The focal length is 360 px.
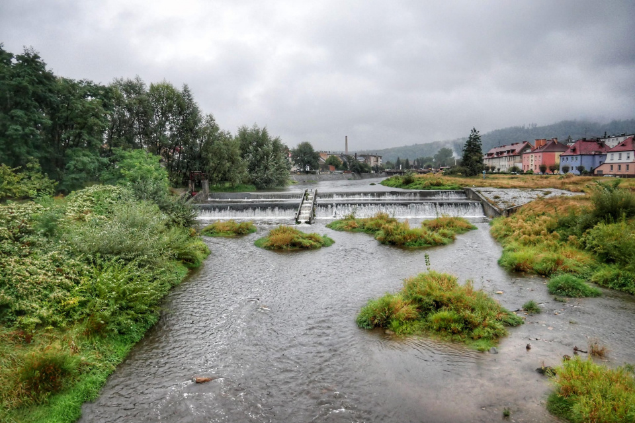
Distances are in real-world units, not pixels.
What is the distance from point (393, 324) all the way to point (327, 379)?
244 cm

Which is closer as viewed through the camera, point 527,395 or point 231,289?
point 527,395

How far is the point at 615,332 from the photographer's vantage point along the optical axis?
25.2 feet

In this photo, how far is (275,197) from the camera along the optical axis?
3472 cm

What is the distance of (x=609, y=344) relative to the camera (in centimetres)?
716

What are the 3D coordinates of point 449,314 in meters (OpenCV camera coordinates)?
(2.96, 2.30, 8.16)

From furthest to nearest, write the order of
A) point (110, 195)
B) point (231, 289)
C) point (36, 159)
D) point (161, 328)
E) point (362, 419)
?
1. point (36, 159)
2. point (110, 195)
3. point (231, 289)
4. point (161, 328)
5. point (362, 419)

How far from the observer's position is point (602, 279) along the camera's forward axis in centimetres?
1071

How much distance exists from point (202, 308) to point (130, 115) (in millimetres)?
34679

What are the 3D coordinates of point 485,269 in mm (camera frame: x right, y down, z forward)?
(5967, 2060, 12969)

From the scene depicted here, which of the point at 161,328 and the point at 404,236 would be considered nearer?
the point at 161,328

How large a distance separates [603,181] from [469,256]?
25.7 m

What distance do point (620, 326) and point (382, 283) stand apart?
5.83m

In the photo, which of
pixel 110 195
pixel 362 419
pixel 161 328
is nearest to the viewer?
pixel 362 419

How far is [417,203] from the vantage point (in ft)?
87.3

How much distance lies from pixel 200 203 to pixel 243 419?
2581 cm

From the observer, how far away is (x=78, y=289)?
779cm

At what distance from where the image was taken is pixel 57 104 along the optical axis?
86.1ft

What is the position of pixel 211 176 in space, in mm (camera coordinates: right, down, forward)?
(-12072, -3949, 41438)

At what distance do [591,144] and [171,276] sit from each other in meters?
84.6

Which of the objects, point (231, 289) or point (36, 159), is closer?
point (231, 289)

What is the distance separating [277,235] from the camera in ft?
56.9

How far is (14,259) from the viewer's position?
24.8 feet
